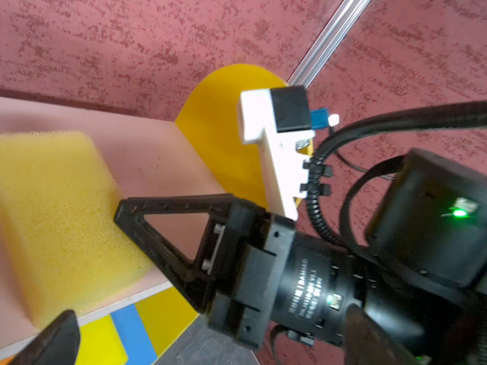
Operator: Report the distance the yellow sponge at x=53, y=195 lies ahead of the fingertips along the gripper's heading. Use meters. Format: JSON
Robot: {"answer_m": 0.093}
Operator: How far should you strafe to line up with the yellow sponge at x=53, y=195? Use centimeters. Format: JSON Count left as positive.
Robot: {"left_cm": 9.6}
